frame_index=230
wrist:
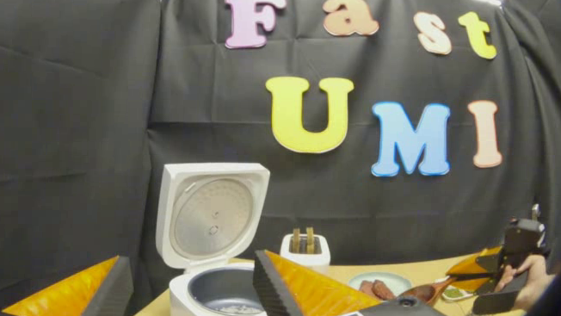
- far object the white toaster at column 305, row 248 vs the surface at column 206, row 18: the surface at column 206, row 18
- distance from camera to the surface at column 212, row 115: 114 cm
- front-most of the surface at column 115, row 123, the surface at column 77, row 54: the surface at column 77, row 54
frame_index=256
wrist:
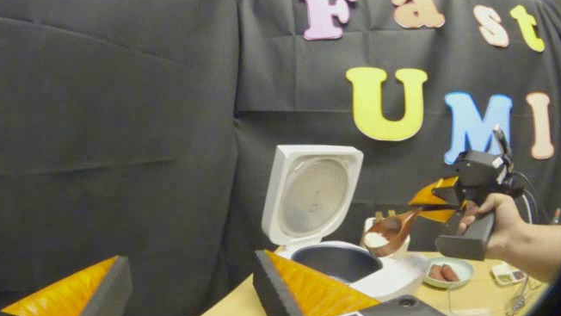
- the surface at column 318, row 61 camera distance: 122 cm
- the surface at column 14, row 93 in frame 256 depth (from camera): 38 cm
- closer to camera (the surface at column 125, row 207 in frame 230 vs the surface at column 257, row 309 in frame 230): the surface at column 257, row 309 in frame 230
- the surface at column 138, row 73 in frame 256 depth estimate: 75 cm
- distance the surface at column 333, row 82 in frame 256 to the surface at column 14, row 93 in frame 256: 119 cm
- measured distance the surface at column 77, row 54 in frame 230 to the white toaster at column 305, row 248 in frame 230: 104 cm
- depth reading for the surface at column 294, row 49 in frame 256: 127 cm
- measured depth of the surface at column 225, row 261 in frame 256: 133 cm
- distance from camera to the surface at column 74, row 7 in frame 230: 63 cm
